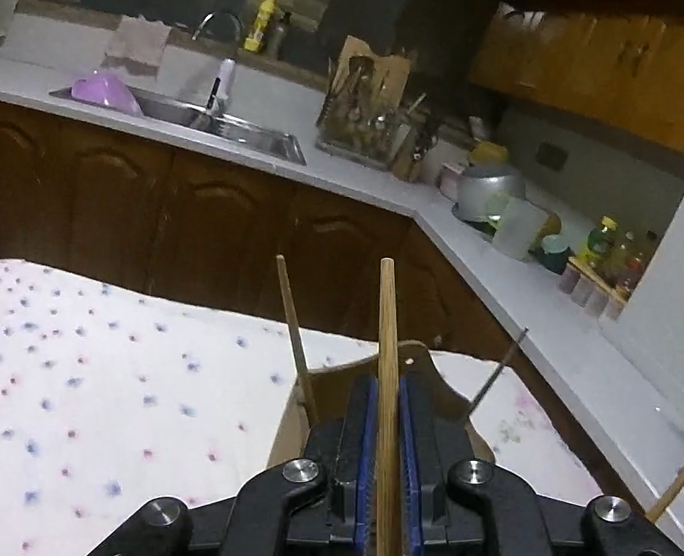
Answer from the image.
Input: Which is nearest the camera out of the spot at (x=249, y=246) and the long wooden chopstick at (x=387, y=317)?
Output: Closer: the long wooden chopstick at (x=387, y=317)
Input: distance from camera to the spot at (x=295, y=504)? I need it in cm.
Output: It's 7.5 centimetres away.
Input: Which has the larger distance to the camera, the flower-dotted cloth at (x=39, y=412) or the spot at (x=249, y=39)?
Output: the spot at (x=249, y=39)
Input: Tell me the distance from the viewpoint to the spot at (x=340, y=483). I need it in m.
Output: That's 0.077 metres.
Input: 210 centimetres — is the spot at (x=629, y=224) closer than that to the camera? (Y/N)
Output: Y
